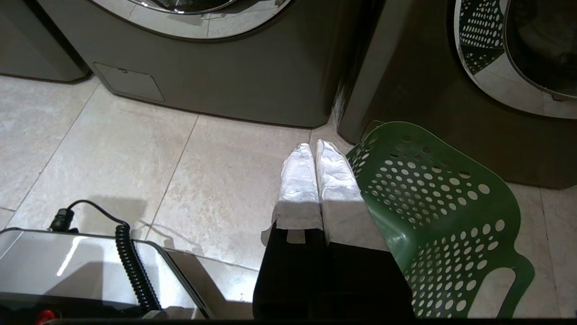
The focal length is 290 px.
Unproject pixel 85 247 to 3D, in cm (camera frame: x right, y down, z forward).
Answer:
(-32.1, 13.3, 45.6)

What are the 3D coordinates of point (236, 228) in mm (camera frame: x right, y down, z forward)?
(-132, 164, 732)

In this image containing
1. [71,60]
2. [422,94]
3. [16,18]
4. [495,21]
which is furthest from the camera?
[71,60]

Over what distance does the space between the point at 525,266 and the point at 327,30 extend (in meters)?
0.487

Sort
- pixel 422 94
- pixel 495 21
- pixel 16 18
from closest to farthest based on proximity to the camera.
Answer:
pixel 495 21 < pixel 422 94 < pixel 16 18

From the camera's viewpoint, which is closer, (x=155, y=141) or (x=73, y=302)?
(x=73, y=302)

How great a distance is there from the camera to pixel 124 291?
43.8 cm

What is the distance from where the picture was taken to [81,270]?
1.460ft

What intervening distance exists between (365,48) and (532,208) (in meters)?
0.669

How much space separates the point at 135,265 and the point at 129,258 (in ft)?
0.045

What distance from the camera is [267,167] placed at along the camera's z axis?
81.0 cm

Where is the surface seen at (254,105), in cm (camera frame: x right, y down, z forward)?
(-9.4, -15.6, 78.5)

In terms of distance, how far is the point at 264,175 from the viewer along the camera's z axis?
0.798 m

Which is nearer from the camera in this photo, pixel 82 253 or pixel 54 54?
pixel 82 253

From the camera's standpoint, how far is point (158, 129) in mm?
844

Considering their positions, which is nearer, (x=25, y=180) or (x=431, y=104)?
(x=431, y=104)

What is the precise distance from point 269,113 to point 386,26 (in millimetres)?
387

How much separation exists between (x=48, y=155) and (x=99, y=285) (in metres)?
0.555

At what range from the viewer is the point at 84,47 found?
697mm

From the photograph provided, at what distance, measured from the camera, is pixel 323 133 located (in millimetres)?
864

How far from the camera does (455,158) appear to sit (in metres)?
0.505

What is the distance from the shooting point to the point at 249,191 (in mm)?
777

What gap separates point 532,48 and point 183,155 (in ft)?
2.574
